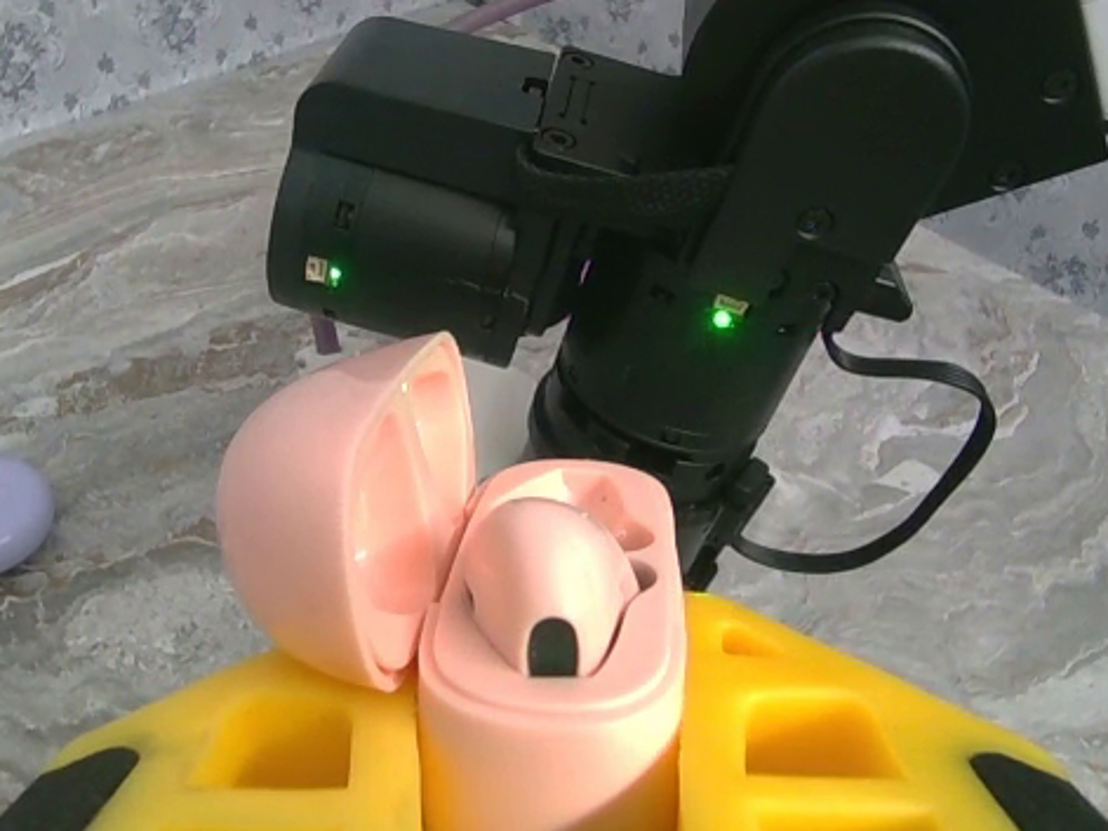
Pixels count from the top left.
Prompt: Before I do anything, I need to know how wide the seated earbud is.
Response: 1.3 cm

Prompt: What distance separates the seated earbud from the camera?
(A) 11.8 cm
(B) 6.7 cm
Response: (B) 6.7 cm

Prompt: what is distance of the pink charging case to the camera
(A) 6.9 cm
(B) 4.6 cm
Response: (A) 6.9 cm

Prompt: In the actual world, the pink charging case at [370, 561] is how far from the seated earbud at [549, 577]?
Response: 1.4 cm

